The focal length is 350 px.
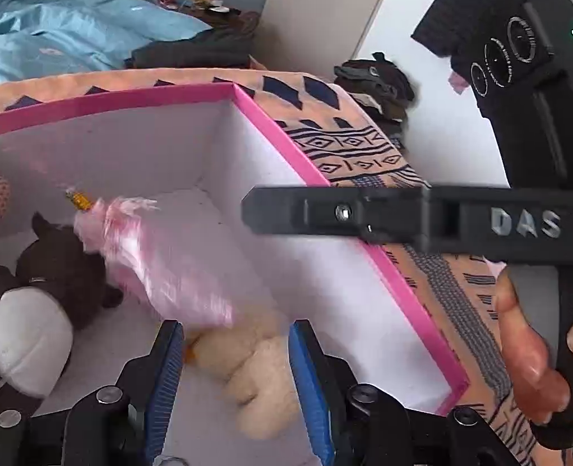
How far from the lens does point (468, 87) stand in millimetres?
1284

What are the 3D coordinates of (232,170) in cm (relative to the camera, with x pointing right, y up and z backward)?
(-4.0, 4.7, -25.2)

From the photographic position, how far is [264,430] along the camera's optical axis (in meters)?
0.164

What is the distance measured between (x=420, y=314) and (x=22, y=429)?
0.168 metres

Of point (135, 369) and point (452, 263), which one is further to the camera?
point (452, 263)

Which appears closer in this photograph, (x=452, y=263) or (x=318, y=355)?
(x=318, y=355)

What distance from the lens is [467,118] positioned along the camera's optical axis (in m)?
1.330

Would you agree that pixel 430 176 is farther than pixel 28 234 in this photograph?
Yes

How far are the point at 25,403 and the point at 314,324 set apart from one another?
177 mm

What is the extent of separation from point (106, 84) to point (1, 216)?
0.808ft

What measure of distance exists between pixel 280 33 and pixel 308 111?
1929mm

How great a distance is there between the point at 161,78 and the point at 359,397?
1.356 ft

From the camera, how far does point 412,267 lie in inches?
13.70

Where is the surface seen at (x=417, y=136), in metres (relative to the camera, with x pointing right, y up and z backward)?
(0.647, 0.465, -1.560)

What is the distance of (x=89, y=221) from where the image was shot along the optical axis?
0.476 feet

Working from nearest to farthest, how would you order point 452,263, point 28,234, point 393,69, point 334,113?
point 28,234
point 452,263
point 334,113
point 393,69

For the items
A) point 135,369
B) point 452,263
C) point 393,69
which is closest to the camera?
point 135,369

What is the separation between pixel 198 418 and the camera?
176 millimetres

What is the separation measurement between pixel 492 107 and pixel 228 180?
0.625 ft

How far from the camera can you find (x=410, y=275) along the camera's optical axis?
0.338 meters

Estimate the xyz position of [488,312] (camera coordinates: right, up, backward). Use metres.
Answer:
(0.247, -0.091, -0.360)

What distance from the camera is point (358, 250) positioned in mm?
184

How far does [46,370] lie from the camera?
0.116m
